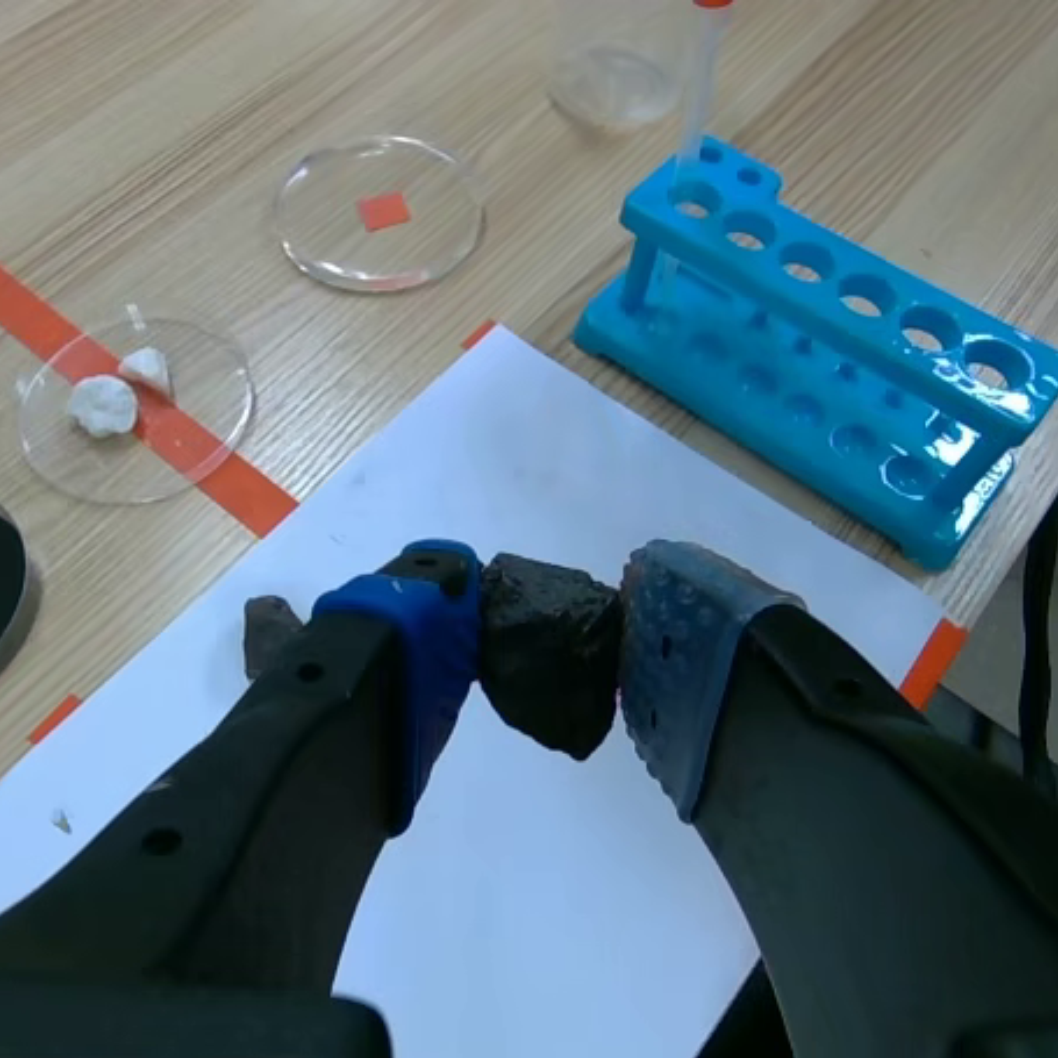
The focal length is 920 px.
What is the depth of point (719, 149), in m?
0.322
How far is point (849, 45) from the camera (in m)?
0.468
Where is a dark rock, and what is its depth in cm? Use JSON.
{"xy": [549, 622], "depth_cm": 13.9}
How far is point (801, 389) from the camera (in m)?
0.347
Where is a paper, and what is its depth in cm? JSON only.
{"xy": [549, 947], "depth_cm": 26.7}
